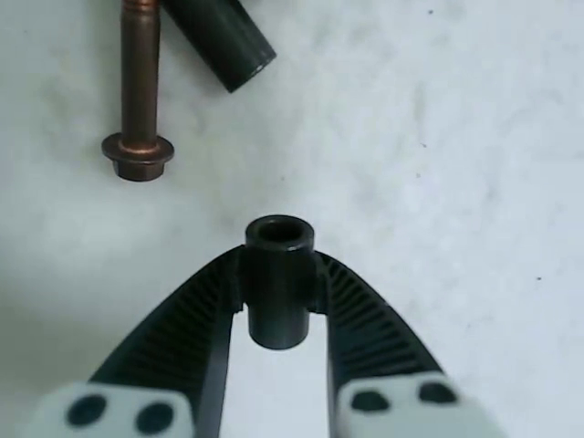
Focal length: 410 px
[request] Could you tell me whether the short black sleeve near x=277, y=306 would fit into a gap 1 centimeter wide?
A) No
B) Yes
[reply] A)
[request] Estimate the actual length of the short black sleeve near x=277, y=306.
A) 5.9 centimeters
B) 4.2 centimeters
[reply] B)
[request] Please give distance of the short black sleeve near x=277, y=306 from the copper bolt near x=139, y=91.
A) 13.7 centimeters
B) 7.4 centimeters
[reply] B)
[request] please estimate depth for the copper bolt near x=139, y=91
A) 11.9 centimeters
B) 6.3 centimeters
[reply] A)
